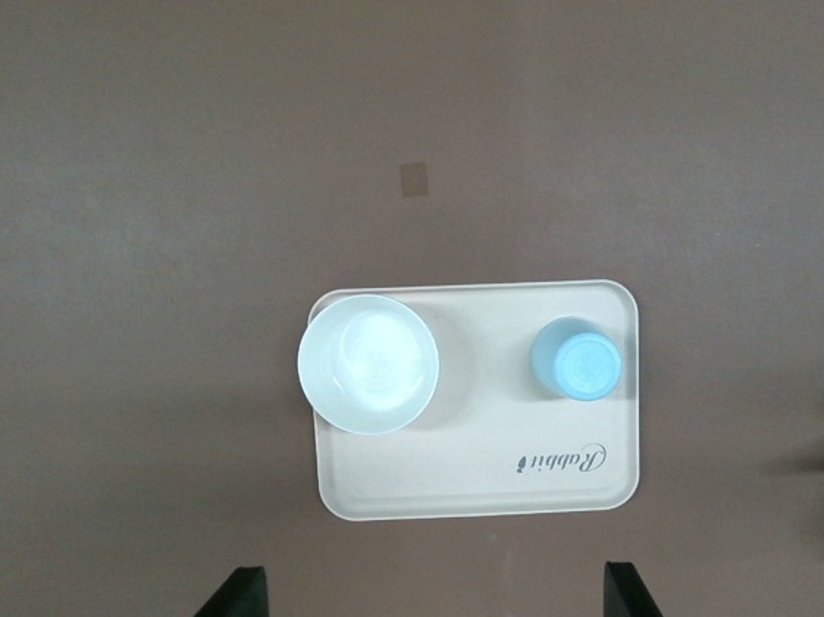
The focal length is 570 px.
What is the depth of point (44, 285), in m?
0.523
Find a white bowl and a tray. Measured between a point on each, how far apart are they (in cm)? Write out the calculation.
White bowl: at (367, 356), depth: about 51.8 cm
Tray: at (497, 447), depth: about 54.6 cm
Gap across the image: about 14.7 cm
Depth gap = 54.6 - 51.8 = 2.8 cm
Distance = sqrt(gap across the image^2 + depth gap^2) = sqrt(14.7^2 + 2.8^2) = 15.0 cm
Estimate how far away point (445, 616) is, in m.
0.564
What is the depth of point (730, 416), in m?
0.550
